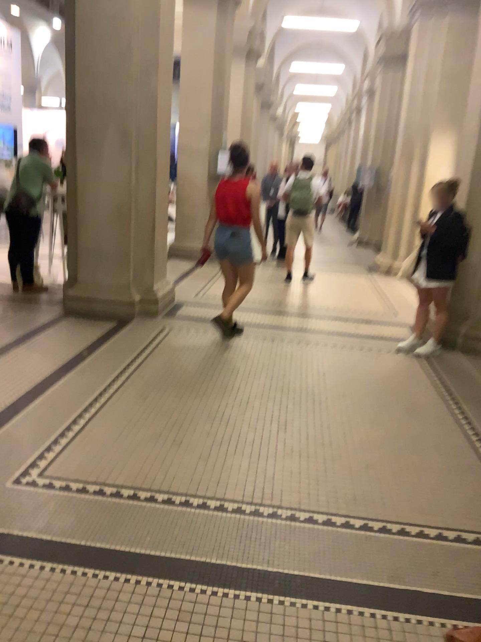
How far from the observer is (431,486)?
2.71 meters

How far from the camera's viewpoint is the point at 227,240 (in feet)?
15.1

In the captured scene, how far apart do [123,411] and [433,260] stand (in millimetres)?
2901

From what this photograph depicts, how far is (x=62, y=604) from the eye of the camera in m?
1.80

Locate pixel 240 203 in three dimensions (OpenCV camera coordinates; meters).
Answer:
(0.01, -0.94, 4.53)

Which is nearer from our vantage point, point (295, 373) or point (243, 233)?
point (295, 373)

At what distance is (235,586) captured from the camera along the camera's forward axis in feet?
6.28

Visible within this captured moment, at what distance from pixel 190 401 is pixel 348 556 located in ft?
5.24

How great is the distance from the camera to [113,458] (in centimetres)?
273

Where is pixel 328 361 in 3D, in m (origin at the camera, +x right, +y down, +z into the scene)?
(0.74, 0.40, 4.49)

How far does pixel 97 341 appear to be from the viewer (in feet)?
14.8

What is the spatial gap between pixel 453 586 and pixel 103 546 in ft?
4.47

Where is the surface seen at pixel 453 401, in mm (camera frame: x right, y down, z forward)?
(1495, 610, 3746)

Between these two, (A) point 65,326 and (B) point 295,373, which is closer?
(B) point 295,373

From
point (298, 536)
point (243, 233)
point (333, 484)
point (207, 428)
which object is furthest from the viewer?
point (243, 233)

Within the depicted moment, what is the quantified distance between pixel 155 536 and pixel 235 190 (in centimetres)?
306

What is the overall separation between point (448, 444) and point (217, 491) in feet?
4.84

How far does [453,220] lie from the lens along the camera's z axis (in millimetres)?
4434

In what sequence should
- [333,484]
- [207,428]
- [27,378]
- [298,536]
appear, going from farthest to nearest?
1. [27,378]
2. [207,428]
3. [333,484]
4. [298,536]

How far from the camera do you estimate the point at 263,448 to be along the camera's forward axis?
296 cm

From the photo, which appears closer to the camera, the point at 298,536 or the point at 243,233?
the point at 298,536

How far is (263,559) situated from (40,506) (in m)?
0.98

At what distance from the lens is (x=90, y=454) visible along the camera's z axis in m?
2.76
